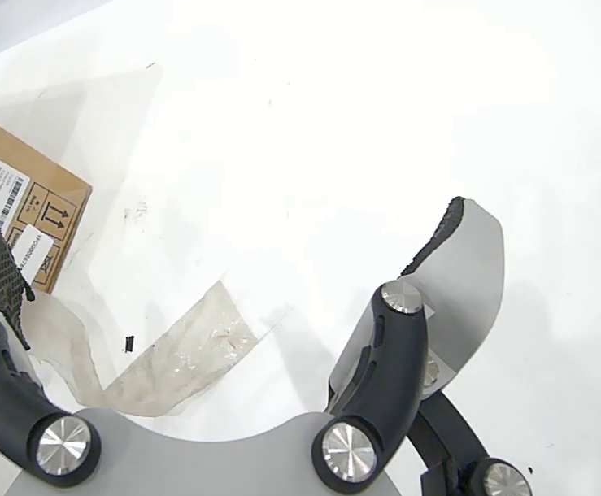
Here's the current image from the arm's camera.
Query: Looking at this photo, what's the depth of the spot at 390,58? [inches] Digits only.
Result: 10.6
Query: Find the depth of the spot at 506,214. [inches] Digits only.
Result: 8.6
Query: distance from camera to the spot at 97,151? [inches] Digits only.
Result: 13.2
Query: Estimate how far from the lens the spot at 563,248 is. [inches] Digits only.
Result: 8.1
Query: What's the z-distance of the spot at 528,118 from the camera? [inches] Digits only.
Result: 9.0
